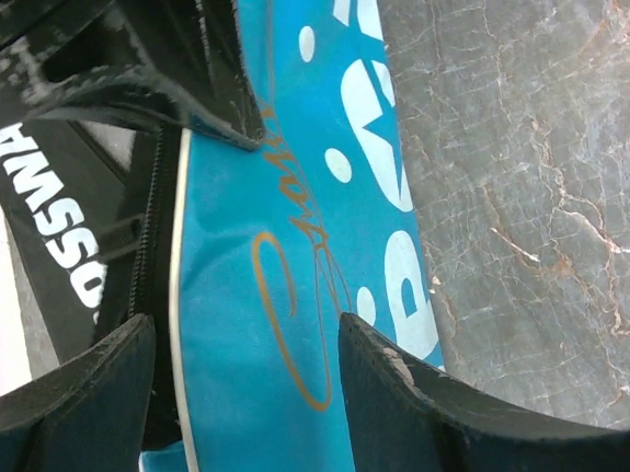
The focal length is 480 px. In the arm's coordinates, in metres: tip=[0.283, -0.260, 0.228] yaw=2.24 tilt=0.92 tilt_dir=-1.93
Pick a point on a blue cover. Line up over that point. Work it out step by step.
Blue cover: pixel (300, 249)
Where the gripper would land: (289, 306)
Error right in the image ≈ -0.007 m, ignoring height (the point only appears right of the landing spot because of the viewpoint)
Error up in the image ≈ 0.019 m
Image right, in the arm's axes = (cos(yaw), sin(yaw)) = (cos(2.24), sin(2.24)) = (-0.620, 0.784)
Image up, in the arm's axes = (-sin(yaw), cos(yaw)) = (-0.784, -0.620)
Move = error right * image right + error up * image up = -0.007 * (-0.620, 0.784) + 0.019 * (-0.784, -0.620) = (-0.011, -0.017) m
Target = tip + move = (0.283, -0.260) + (-0.011, -0.017) = (0.272, -0.277) m
Distance to move = sqrt((-0.011)^2 + (-0.017)^2) = 0.02025 m
Lined up already (within 0.02 m)? 0.02025 >= 0.02, so no
